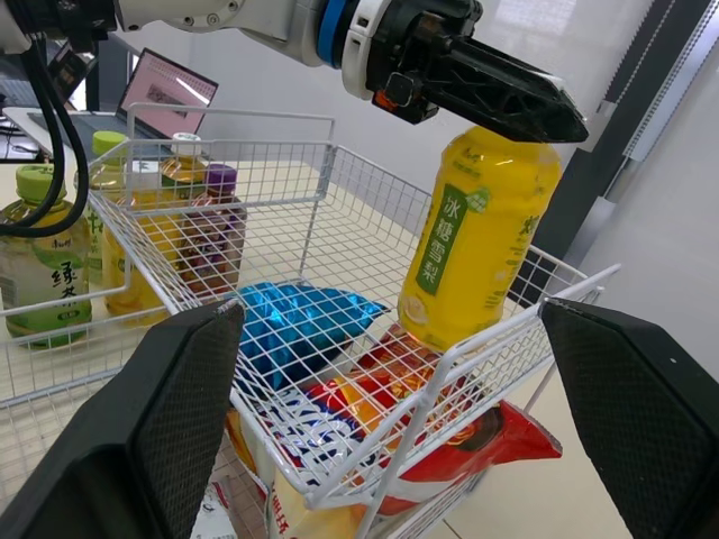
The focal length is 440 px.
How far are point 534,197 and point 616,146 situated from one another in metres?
0.558

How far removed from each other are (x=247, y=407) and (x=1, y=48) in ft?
0.644

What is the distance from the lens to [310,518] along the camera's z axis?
23.9cm

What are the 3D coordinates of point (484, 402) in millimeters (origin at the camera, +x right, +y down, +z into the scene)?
(64, 69, 228)

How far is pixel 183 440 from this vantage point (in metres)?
0.068

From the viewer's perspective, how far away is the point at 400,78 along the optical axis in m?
0.200

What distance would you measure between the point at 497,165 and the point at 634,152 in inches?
22.74

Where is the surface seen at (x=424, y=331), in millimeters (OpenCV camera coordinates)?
(35, 35, 253)

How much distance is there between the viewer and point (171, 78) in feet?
3.677

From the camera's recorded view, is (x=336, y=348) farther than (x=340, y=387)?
Yes

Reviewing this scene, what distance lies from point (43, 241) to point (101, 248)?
96 mm

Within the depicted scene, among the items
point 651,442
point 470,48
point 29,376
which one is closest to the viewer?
point 651,442

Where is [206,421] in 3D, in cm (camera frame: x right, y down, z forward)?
(-2.8, 2.7, 7.8)

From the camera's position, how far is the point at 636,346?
0.072 metres

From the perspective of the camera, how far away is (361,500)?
164 millimetres

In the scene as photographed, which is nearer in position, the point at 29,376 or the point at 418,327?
the point at 418,327

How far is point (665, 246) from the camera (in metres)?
0.657

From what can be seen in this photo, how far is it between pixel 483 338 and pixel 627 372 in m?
0.079

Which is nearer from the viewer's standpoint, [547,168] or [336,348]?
[547,168]

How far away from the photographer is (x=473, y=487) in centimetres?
35.7

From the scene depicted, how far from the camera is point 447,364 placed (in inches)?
5.60

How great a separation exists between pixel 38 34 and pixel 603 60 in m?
0.723

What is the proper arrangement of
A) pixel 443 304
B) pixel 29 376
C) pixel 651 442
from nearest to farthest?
pixel 651 442, pixel 443 304, pixel 29 376
